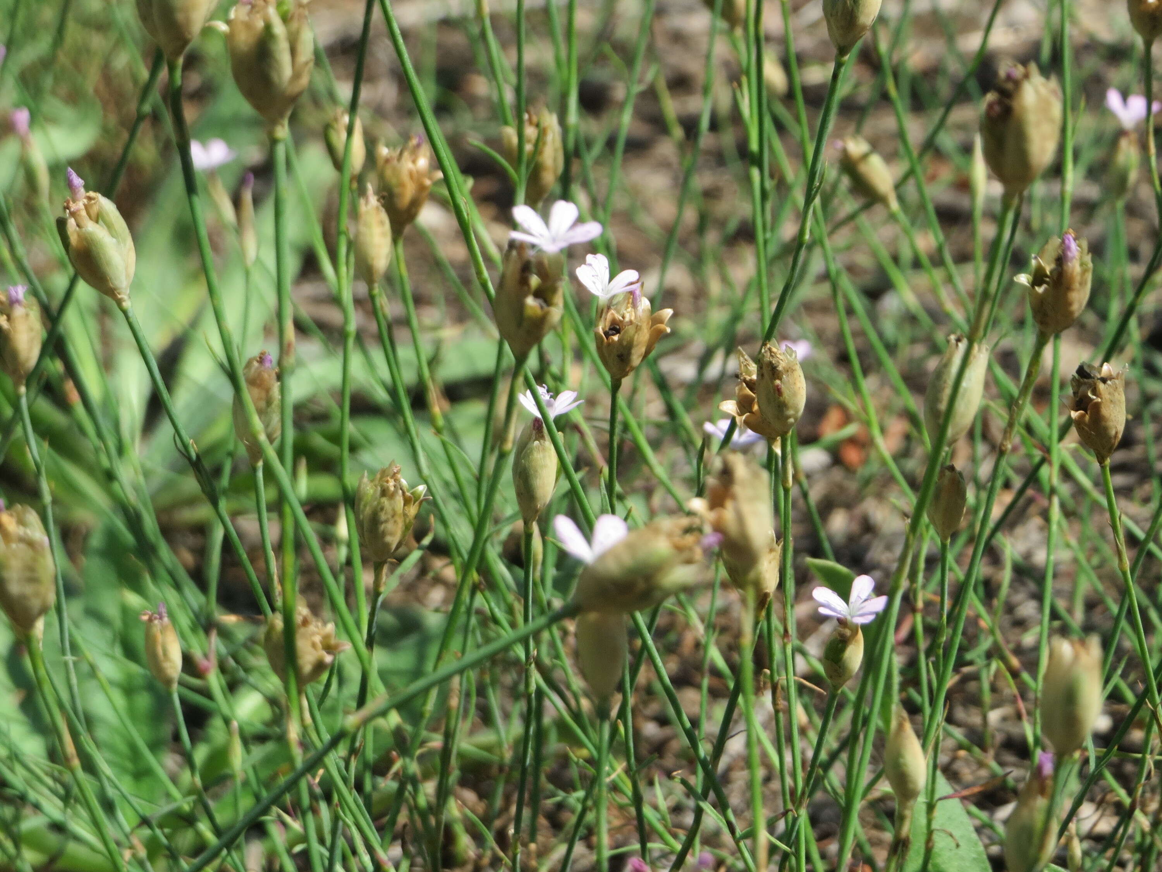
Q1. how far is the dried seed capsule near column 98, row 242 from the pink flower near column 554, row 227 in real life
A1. 4.6 centimetres or so.

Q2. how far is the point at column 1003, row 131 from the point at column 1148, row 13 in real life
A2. 5.7 centimetres or so.

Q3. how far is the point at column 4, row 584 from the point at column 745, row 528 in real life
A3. 6.9 centimetres or so.

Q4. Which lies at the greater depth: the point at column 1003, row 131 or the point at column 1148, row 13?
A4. The farther one is the point at column 1148, row 13.

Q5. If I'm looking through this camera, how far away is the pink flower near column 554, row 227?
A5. 17.3 centimetres.

